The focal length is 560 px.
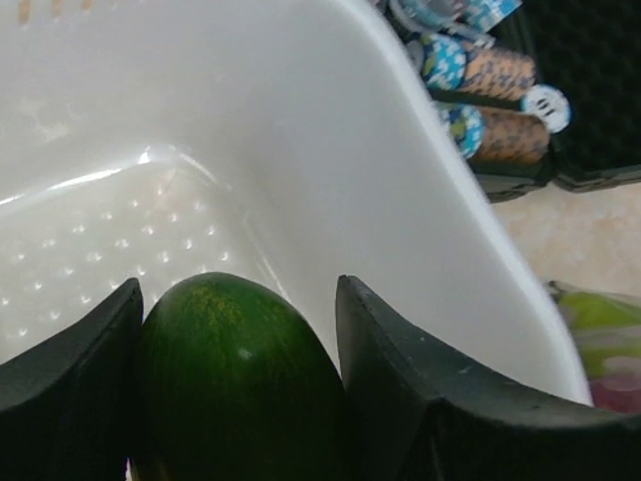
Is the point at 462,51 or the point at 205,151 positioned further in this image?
the point at 462,51

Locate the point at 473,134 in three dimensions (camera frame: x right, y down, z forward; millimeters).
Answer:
(100, -71, 383)

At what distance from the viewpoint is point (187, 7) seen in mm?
226

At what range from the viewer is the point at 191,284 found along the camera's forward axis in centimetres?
12.1

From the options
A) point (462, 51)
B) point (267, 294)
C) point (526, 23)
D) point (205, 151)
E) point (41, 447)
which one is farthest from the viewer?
point (526, 23)

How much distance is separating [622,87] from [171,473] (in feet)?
1.58

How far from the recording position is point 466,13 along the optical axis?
42.9 cm

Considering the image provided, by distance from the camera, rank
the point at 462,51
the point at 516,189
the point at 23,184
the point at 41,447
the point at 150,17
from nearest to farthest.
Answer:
the point at 41,447
the point at 150,17
the point at 23,184
the point at 462,51
the point at 516,189

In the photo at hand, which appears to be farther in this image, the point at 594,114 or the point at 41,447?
the point at 594,114

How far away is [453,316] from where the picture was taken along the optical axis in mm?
274

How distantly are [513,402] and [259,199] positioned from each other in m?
0.27

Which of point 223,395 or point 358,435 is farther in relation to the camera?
point 358,435

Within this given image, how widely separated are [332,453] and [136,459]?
4.1 centimetres

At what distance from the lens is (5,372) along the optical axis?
0.269 feet

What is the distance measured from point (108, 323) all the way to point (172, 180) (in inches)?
9.19

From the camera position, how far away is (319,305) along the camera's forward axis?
1.118 ft

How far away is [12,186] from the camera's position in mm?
274

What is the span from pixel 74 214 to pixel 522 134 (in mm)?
306

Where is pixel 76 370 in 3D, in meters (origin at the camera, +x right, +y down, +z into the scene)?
(-0.038, 0.020, 0.083)

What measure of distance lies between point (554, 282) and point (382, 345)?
427 mm

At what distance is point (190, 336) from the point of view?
10.8 cm

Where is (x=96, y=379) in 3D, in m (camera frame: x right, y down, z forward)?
(-0.039, 0.024, 0.093)

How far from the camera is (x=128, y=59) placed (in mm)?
241
